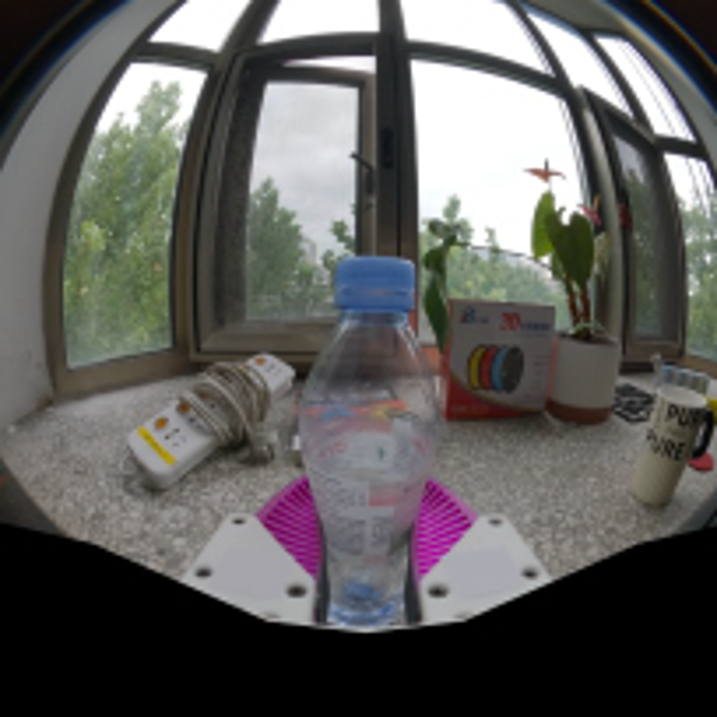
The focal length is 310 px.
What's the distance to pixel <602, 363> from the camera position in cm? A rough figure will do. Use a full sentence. Judging by eye, pixel <602, 363> is 41 centimeters from the camera.
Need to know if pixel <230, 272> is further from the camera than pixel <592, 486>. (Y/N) Y.
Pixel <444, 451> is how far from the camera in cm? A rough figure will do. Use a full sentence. The distance from the camera to pixel <444, 451> is 41 centimeters.
